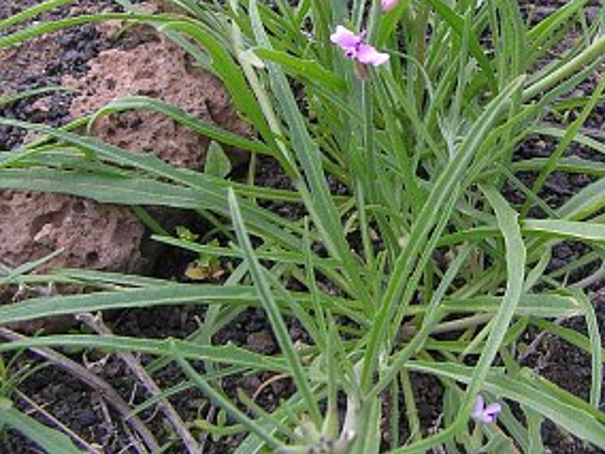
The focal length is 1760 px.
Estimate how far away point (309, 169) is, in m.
0.441
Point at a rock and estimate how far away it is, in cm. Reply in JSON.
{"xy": [154, 82], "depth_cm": 50.9}
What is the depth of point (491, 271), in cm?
47.3
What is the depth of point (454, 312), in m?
0.466
